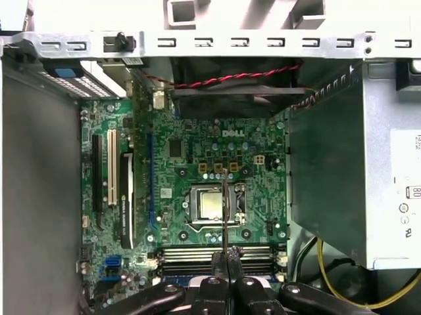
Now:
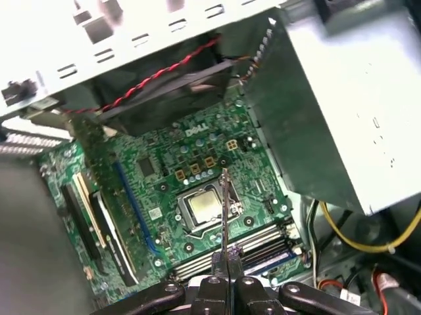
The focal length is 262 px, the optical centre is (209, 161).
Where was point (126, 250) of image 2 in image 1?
[135, 215]
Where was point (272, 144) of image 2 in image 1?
[293, 173]
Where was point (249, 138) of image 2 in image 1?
[277, 160]
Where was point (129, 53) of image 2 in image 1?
[225, 49]
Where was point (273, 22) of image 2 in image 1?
[351, 70]
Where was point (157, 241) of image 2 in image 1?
[158, 218]
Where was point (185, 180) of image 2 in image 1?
[205, 174]
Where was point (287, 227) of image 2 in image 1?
[279, 253]
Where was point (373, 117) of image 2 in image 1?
[407, 186]
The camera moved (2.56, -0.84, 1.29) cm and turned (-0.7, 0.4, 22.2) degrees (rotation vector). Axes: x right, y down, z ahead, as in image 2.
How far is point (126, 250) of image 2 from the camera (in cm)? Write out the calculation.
Match in image 1: (135, 215)
Lens distortion: small
Without the rotation = (135, 215) rotated by (0.7, -0.4, -22.2) degrees = (159, 236)
Shift in x = 159 - 126 = 33 px
Pixels from centre = 159 - 209 = -50 px
Depth = (focal length * move right - pixels from centre * move ahead) / shift = (262 * 2.56 - (-50) * 1.29) / 33 = (670.72 - (-64.5)) / 33 = 735.22 / 33 = 22.3 cm
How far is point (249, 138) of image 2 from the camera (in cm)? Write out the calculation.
Match in image 1: (277, 160)
Lens distortion: small
Without the rotation = (277, 160) rotated by (0.7, -0.4, -22.2) degrees = (269, 132)
Shift in x = 269 - 249 = 20 px
Pixels from centre = 269 - 209 = 60 px
Depth = (focal length * move right - pixels from centre * move ahead) / shift = (262 * 2.56 - 60 * 1.29) / 20 = (670.72 - 77.4) / 20 = 593.32 / 20 = 29.7 cm
